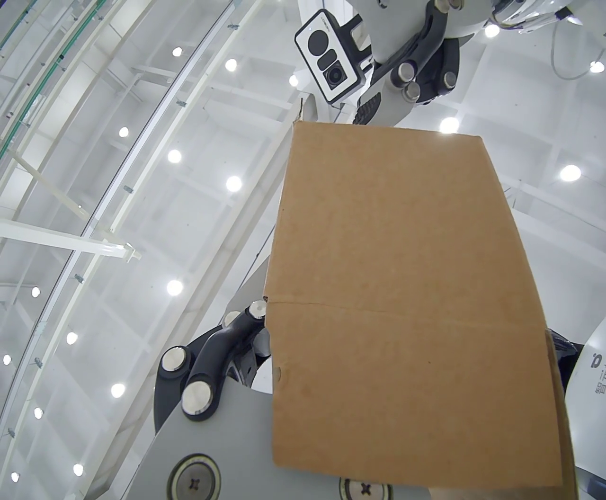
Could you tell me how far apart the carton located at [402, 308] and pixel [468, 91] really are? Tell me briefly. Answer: It comes to 4.04 m.
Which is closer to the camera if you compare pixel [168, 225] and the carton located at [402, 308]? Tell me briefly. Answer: The carton located at [402, 308] is nearer the lens.
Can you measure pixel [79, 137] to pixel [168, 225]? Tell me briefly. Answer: Around 1.87 m.
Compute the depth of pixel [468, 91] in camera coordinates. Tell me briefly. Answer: It's 2.74 m away.
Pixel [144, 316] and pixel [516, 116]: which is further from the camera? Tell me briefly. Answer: Pixel [144, 316] lies farther out.
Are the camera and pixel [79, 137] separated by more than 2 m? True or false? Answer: true
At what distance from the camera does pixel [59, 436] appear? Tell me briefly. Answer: Roughly 3.51 m.
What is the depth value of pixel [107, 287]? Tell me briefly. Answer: Around 3.64 m.
